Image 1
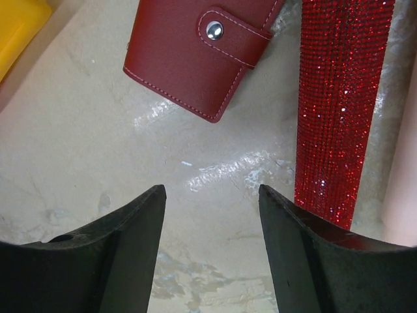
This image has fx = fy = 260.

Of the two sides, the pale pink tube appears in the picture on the right.
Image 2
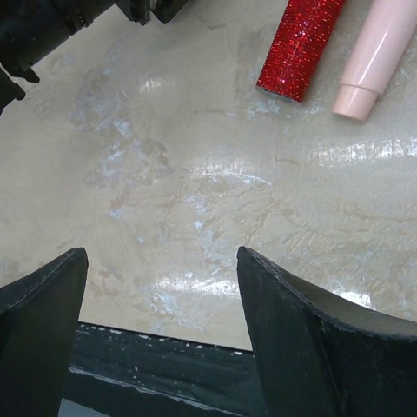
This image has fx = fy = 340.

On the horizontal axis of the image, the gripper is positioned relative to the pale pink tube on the left.
